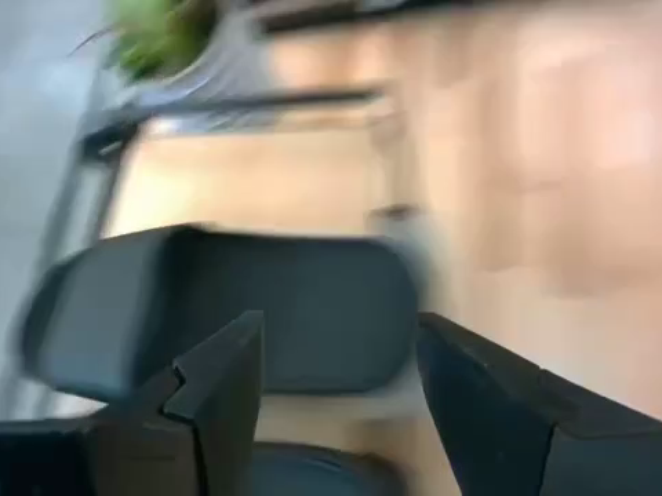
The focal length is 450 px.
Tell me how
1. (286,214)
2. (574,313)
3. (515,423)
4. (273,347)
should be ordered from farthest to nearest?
(574,313), (286,214), (273,347), (515,423)

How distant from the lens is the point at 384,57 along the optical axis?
0.46 m

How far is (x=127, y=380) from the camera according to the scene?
0.20 metres

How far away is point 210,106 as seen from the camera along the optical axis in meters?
0.28

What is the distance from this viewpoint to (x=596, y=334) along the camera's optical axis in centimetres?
33.1

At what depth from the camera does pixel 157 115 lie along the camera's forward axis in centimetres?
29.8

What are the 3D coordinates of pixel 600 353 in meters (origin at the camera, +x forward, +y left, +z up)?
(0.327, -0.190, -0.075)

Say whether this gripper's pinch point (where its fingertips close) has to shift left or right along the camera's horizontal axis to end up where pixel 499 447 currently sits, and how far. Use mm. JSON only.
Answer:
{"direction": "right", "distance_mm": 24}

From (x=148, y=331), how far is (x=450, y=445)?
16.7cm

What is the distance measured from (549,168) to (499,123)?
0.196 ft

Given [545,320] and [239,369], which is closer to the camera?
[239,369]

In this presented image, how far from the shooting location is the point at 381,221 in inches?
10.08

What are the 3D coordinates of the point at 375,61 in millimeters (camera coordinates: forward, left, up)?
(465, -45, 193)

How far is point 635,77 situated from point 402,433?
344 mm

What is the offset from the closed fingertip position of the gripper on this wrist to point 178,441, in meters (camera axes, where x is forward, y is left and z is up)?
(-0.058, 0.020, -0.003)

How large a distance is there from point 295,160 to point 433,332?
20.5cm

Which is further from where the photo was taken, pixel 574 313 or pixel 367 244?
pixel 574 313

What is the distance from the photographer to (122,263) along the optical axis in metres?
0.23

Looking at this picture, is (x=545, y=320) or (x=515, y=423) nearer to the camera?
(x=515, y=423)

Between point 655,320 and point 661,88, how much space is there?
0.615ft

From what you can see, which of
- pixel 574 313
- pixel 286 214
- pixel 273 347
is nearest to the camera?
pixel 273 347

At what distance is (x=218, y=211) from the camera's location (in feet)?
0.95

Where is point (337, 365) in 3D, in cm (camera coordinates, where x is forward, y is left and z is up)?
(20.9, -0.2, -5.5)

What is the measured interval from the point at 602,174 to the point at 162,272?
339 millimetres

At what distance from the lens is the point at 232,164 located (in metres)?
0.29

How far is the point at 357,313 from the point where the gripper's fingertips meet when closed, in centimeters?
11.0

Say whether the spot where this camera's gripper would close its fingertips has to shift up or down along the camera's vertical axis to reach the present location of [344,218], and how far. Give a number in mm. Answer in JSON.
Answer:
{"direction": "up", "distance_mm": 37}
